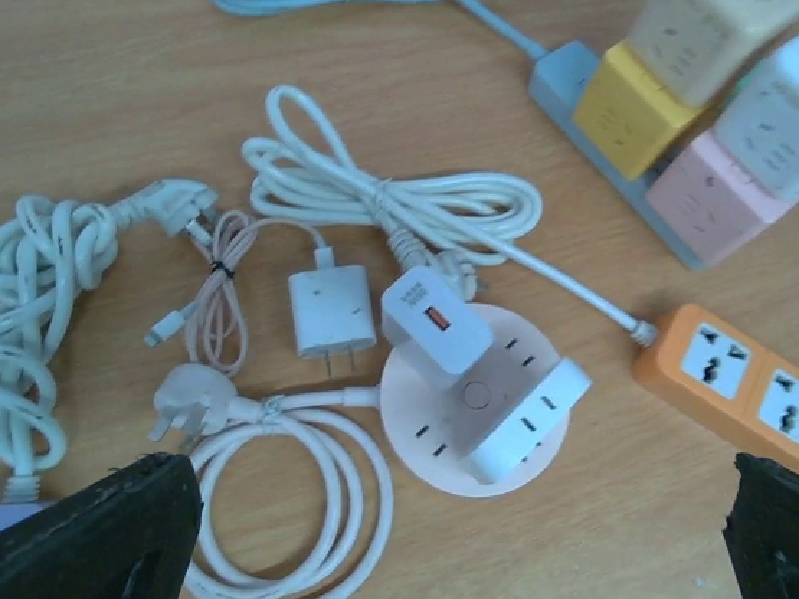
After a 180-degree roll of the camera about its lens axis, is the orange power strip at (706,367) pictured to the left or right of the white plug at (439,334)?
left
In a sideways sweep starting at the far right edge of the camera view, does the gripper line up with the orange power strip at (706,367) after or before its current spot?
before
